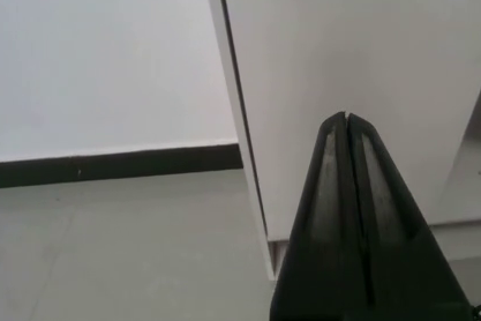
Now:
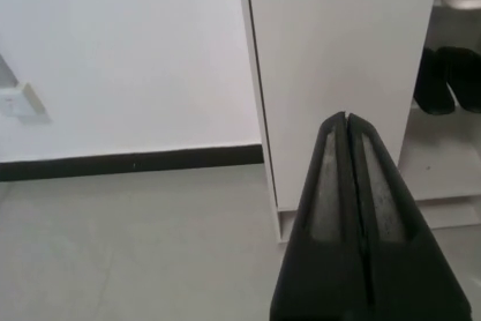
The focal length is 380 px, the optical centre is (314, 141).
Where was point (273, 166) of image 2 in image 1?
[252, 177]
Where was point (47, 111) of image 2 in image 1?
out of view
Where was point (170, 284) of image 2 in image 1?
out of view
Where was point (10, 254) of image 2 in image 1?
out of view
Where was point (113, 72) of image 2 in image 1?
[26, 39]
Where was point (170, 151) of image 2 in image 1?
[123, 153]
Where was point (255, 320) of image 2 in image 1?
out of view
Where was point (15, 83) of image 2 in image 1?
out of view
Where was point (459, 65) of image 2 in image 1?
out of view
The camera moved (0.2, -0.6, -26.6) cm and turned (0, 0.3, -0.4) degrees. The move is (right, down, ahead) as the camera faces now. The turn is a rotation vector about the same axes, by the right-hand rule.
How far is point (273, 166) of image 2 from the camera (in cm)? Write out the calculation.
Match in image 1: (252, 177)
Lens distortion: small
Without the rotation = (252, 177) rotated by (0, -0.3, 0.4) degrees = (250, 177)
Disparity in x = 250 - 273 = -23 px
Pixels from centre = 250 - 314 = -64 px
Depth = (focal length · move right - pixels from centre · move ahead) / disparity = (380 · 0.2 - (-64) · (-26.6)) / (-23) = (76 - 1702.4) / (-23) = -1626.4 / (-23) = 70.7 cm
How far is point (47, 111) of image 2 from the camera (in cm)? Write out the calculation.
Match in image 1: out of view, so can't triangulate
Depth by eye ≈ 90.3 cm
